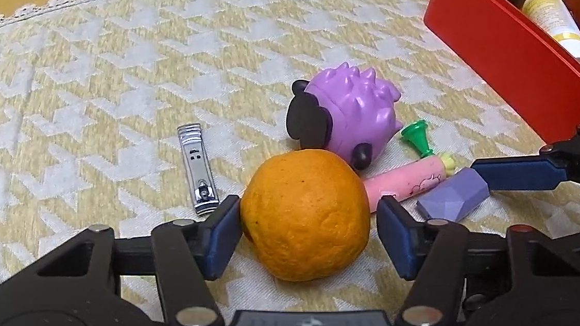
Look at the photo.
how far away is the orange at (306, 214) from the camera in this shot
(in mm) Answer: 129 millimeters
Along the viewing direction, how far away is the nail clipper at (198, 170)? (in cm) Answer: 18.7 centimeters
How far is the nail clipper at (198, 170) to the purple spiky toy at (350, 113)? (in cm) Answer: 8.1 centimeters
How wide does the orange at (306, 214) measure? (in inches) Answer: 1.9 inches
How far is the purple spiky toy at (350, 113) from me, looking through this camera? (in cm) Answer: 17.8 centimeters
